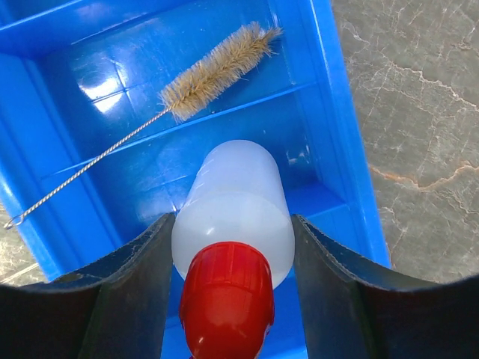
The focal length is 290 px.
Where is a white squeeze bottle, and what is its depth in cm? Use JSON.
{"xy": [233, 235], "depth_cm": 11.3}
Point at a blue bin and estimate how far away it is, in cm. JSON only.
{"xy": [87, 65], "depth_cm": 21.7}
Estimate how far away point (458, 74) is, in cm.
24.1
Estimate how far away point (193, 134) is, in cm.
23.5
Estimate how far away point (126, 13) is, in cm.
19.6
